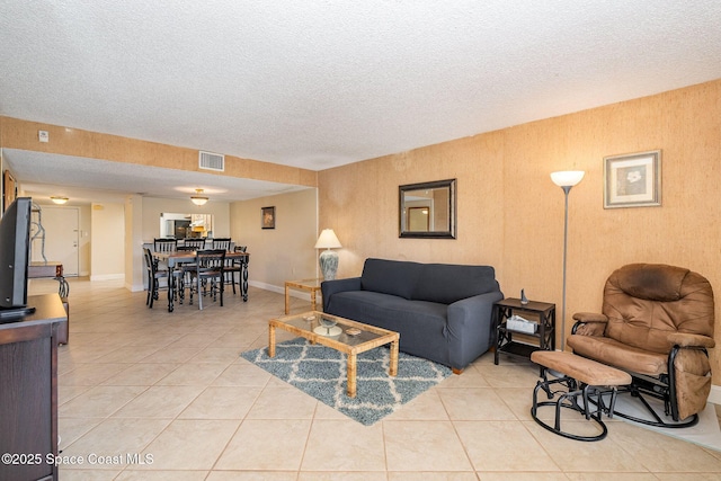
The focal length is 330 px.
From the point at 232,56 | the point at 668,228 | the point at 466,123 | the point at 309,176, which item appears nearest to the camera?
the point at 232,56

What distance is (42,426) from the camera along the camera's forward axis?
1.42m

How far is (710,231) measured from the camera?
7.81 ft

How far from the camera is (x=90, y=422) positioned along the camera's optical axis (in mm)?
2051

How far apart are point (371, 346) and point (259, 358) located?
1.25 meters

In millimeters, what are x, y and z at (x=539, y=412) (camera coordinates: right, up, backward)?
(1202, -1160, -2199)

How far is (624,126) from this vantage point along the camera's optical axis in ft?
8.96

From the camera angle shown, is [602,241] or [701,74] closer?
[701,74]

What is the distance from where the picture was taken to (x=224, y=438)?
1.91 m

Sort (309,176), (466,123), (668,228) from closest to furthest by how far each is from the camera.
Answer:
1. (668,228)
2. (466,123)
3. (309,176)

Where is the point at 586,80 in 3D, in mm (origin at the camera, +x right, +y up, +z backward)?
(1642, 1163, -2375)

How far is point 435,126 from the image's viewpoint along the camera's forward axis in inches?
134

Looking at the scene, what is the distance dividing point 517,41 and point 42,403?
2984mm

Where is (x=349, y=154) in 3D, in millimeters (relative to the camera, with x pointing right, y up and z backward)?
(-150, 1203, -4590)

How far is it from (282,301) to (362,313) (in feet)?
8.93

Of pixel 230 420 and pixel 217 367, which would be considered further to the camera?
pixel 217 367

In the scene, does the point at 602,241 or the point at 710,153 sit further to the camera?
the point at 602,241

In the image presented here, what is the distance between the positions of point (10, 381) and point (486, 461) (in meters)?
2.23

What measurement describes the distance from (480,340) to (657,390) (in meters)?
1.24

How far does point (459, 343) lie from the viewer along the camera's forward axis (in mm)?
2730

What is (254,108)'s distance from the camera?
2924 mm

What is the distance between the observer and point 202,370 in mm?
2854

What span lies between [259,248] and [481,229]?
5.22 m
